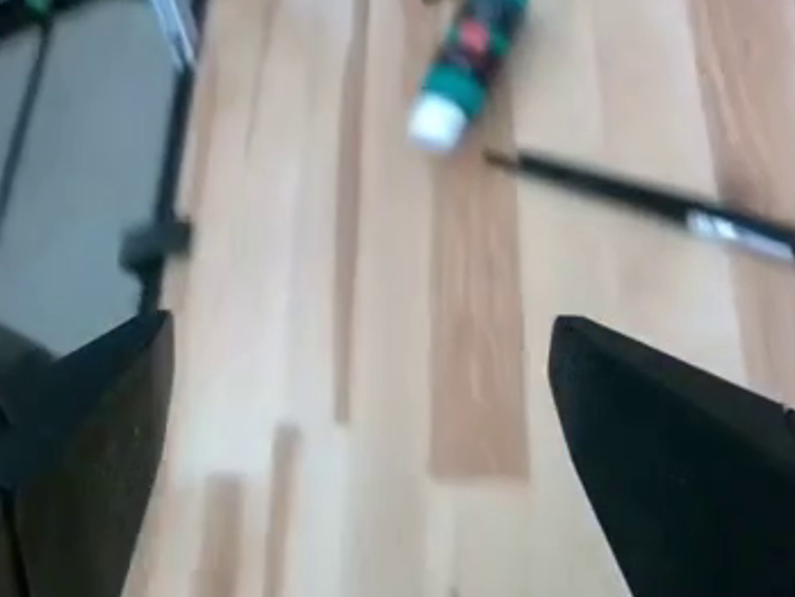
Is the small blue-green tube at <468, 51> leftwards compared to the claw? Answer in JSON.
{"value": false}
